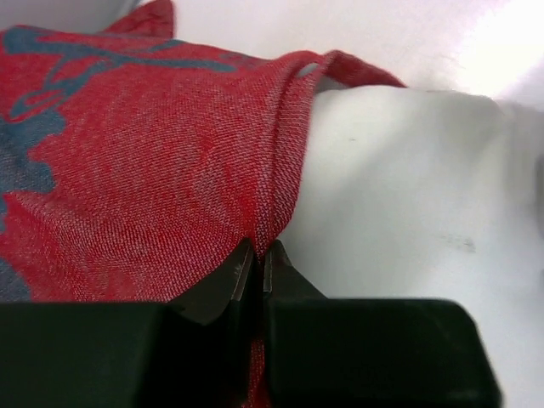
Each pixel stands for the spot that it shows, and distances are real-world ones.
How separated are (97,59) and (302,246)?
0.192 meters

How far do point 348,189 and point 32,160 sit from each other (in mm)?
179

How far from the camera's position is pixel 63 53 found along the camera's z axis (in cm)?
23.2

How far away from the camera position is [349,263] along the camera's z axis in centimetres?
13.7

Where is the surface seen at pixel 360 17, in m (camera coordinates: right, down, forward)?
(0.069, -0.152, 0.262)

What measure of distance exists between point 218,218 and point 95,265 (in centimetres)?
7.7

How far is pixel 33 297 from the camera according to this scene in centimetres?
19.4

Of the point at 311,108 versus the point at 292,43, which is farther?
the point at 292,43

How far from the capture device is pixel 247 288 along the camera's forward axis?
100 mm

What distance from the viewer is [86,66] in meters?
0.216

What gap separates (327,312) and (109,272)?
16.1cm

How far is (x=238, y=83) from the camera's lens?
0.505ft

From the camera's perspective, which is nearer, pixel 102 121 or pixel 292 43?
pixel 102 121

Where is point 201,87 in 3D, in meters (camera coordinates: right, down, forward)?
(-0.036, -0.060, 0.164)

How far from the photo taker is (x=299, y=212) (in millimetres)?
139

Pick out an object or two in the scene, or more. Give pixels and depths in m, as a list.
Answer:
- pillowcase [154, 170]: 0.154 m
- pillow [399, 188]: 0.141 m

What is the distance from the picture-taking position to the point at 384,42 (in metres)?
0.259
